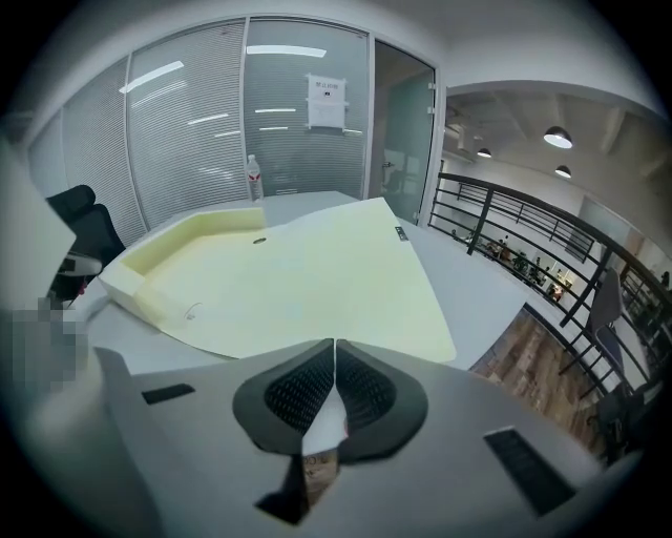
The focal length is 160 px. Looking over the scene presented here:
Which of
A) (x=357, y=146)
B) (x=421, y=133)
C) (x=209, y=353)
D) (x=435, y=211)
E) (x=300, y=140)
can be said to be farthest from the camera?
(x=435, y=211)

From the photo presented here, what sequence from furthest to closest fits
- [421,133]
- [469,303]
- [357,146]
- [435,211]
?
1. [435,211]
2. [421,133]
3. [357,146]
4. [469,303]

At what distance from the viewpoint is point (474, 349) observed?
11.4 centimetres

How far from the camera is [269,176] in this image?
114.5 cm

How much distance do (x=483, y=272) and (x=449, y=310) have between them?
147 millimetres

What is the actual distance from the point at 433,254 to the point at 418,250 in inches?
1.13

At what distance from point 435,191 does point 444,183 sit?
0.914 metres

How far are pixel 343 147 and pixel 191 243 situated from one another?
139.2 cm

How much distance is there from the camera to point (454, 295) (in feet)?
0.585

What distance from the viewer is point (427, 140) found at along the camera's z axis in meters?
1.431

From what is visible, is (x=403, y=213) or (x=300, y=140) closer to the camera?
(x=300, y=140)

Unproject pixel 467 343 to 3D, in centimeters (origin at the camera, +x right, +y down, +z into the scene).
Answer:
(12.9, 7.6, 12.1)

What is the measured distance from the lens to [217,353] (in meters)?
0.122

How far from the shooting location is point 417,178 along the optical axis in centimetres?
168.4

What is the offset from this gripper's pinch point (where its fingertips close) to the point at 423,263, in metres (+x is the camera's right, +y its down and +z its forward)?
(0.151, -0.058, 0.137)

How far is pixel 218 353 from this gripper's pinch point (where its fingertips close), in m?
0.113

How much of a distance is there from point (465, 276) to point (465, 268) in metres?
0.031

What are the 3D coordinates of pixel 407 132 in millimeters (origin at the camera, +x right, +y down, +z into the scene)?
(794, -1483, 1377)

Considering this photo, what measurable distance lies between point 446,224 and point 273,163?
2.532 m

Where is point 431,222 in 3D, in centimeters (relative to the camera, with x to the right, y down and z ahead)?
(147.2, -68.2, 222.3)

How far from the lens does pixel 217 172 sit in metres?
0.975

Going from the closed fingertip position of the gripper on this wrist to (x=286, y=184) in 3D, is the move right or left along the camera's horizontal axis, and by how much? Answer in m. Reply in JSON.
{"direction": "left", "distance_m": 0.421}

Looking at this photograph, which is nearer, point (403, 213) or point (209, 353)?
point (209, 353)

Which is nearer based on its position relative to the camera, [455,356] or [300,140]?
[455,356]

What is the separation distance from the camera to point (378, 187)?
1638 millimetres

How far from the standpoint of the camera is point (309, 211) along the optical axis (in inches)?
20.04

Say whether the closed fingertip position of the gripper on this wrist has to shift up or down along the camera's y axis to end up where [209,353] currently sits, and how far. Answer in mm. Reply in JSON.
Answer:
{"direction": "down", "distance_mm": 26}
